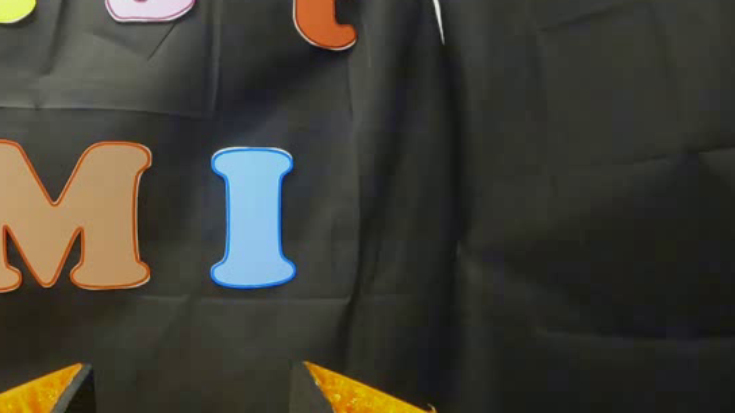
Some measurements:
> Quick one: pixel (531, 45) or pixel (345, 359), which is farther out from the camera?
Pixel (531, 45).
> As seen in the photo, which lies farther from the camera: pixel (343, 118) or pixel (238, 220)?
Pixel (343, 118).
> Can you tell how far pixel (156, 300) is from the camera in inches?
23.9 inches.
> What depth would a depth sensor at the camera report for pixel (156, 301) in inches?
23.9 inches.
> Could you tell me how far apart pixel (345, 359) and pixel (156, 300) really are in inches?
14.0 inches.
> Camera-to-pixel (273, 207) range in inches?
28.6 inches.
